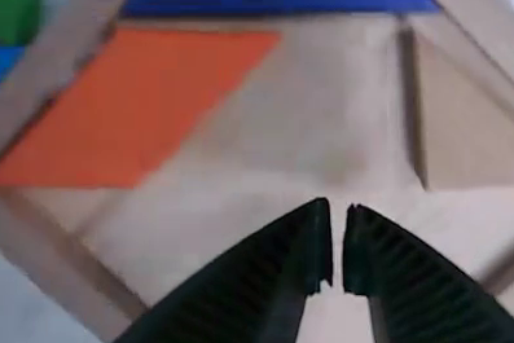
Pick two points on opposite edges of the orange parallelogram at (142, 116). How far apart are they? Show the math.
Actual size ~ 2.6 cm
Edges: (88, 63), (176, 150)
Size in pixels = sqrt((176 - 88)**2 + (150 - 63)**2) = 124 px
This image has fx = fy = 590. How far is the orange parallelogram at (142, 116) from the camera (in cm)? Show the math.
Depth = focal length * actual size / size in pixels = 590 * 2.6 / 124 = 12.4 cm
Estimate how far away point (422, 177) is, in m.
0.13
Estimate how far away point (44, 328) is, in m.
0.15
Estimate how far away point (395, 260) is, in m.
0.10
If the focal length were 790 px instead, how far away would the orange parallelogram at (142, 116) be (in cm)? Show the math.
Depth = focal length * actual size / size in pixels = 790 * 2.6 / 124 = 16.6 cm
